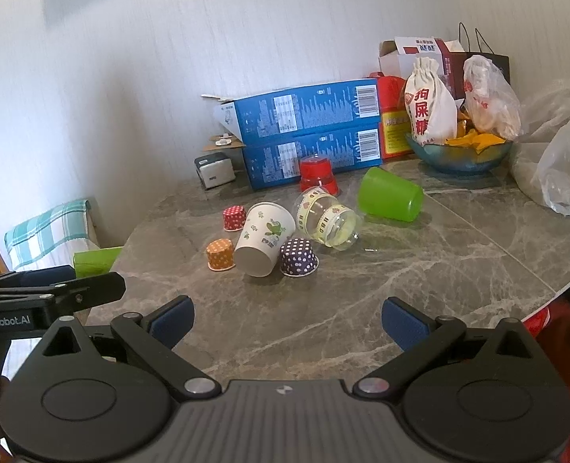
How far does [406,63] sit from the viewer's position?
0.688m

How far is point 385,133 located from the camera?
0.660 m

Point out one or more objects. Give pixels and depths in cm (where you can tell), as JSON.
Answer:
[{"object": "paper cup", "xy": [265, 238], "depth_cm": 36.0}, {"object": "clear cup", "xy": [328, 222]}, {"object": "purple dotted cup", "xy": [298, 257], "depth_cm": 35.7}, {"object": "orange dotted cup", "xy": [221, 255], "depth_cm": 40.2}, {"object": "tabletop", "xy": [371, 305], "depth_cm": 29.3}]

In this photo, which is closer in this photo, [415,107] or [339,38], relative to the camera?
[415,107]

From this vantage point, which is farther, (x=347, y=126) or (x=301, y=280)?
(x=347, y=126)

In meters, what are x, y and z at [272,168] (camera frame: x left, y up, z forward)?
(0.028, 0.138, 0.645)

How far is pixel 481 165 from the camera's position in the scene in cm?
46.5

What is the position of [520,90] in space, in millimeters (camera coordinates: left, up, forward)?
(-747, 448, 634)

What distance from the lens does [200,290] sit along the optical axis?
37.7 cm

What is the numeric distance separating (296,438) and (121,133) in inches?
37.79

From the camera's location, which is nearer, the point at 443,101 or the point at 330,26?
the point at 443,101

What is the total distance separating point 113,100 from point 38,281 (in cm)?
76.7

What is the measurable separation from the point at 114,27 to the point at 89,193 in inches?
21.78

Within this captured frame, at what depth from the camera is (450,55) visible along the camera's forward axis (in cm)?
68.2

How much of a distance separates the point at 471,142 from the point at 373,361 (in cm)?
44.1

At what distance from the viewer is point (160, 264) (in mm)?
461

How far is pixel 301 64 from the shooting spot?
0.778 metres

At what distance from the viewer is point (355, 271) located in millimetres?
348
